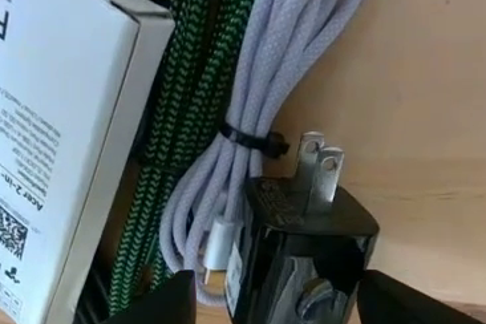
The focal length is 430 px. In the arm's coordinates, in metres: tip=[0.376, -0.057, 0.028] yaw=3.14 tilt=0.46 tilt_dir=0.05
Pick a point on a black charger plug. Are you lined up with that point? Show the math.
Black charger plug: at (306, 239)
Spot straight below the gripper: (281, 290)
Offset right in the picture ≈ 0.006 m
Offset up in the picture ≈ 0.016 m
Picture right, in the arm's axes = (cos(yaw), sin(yaw)) = (cos(3.14), sin(3.14)) = (-1.000, 0.002)
Picture up, in the arm's axes = (-sin(yaw), cos(yaw)) = (-0.002, -1.000)
Move = offset right · picture right + offset up · picture up = 0.006 · (-1.000, 0.002) + 0.016 · (-0.002, -1.000) = (-0.006, -0.016) m
New position = tip + move = (0.376, -0.057) + (-0.006, -0.016) = (0.370, -0.073) m
Distance to move = √((-0.006)² + (-0.016)²) = 0.017 m
Lined up (within 0.02 m)? 0.017 < 0.02, so yes
